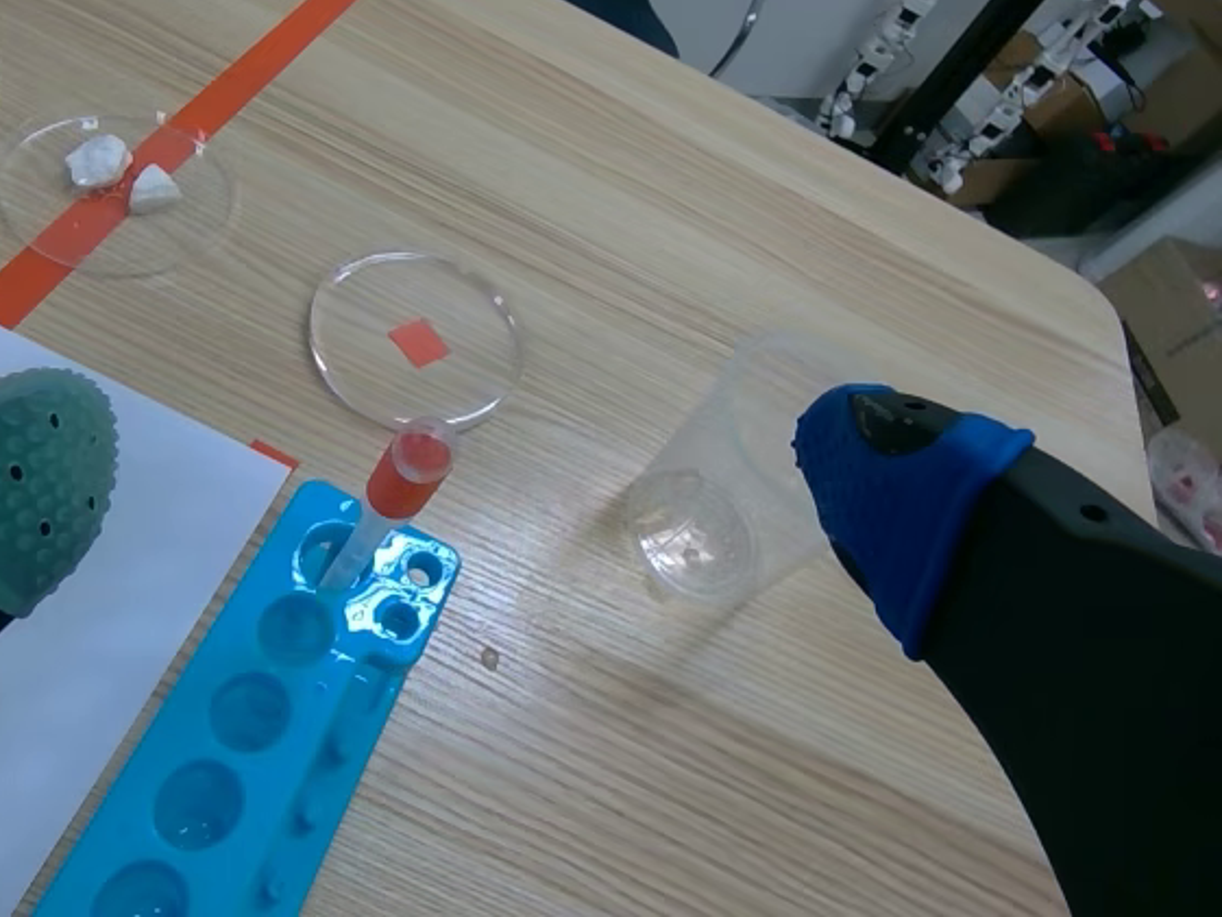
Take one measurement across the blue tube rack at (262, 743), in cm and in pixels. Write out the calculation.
Physical span ≈ 5.2 cm
Edges: (172, 687), (349, 798)
Span in the image = √((349 - 172)² + (798 - 687)²) = 209 px
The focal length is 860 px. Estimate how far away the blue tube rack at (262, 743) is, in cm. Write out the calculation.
Distance = focal length × physical span / span in the image = 860 × 5.2 / 209 = 21.4 cm
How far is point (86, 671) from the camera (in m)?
0.26
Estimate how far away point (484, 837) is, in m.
0.27
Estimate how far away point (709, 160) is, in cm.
49.8
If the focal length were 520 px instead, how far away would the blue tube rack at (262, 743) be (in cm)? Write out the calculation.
Distance = focal length × physical span / span in the image = 520 × 5.2 / 209 = 12.9 cm
